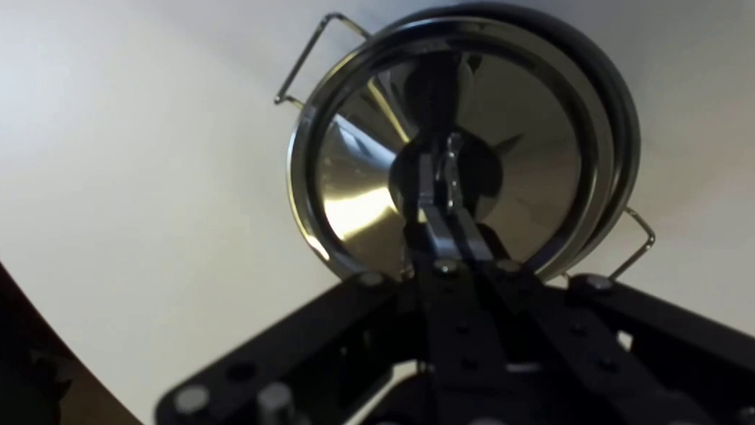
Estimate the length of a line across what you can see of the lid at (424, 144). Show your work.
Actual size ≈ 10.6 cm
Edges: (290, 149), (612, 138)
Size in the image = √((612 − 290)² + (149 − 138)²) = 322 px
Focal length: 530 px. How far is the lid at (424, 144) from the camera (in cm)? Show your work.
Depth = focal length × actual size / size in the image = 530 × 10.6 / 322 = 17.4 cm
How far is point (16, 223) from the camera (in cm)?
24.9
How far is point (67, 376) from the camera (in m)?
1.039
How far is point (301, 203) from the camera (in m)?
0.188
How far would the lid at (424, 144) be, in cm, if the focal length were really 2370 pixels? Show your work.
Depth = focal length × actual size / size in the image = 2370 × 10.6 / 322 = 78.0 cm
